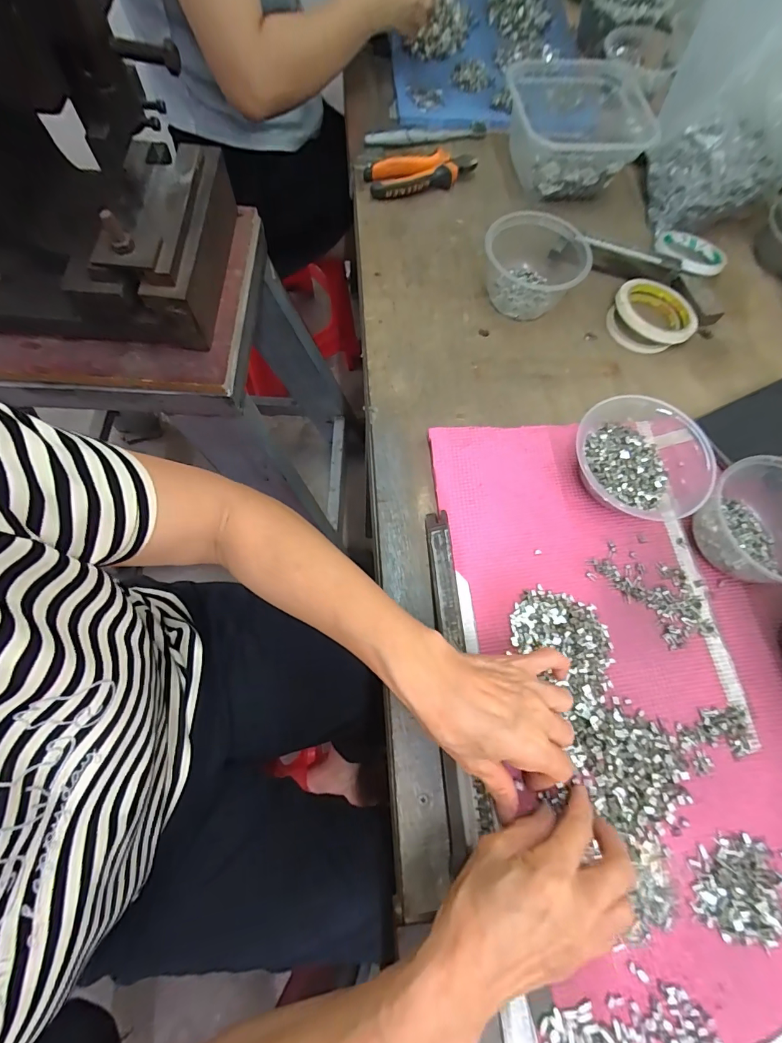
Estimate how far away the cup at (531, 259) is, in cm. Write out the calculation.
Edges: (535, 210), (535, 320)
Physical span across the line of sight ≈ 12.8 cm
Apparent span = 320 - 210 = 110 px
Focal length ≈ 420 px
Distance = focal length * physical span / apparent span = 420 * 12.8 / 110 = 48.9 cm
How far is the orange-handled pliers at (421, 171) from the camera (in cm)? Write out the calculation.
Edges: (363, 179), (478, 162)
Physical span across the line of sight ≈ 15.3 cm
Apparent span = sqrt((478 - 363)^2 + (179 - 162)^2) = 116 px
Distance = focal length * physical span / apparent span = 420 * 15.3 / 116 = 55.4 cm
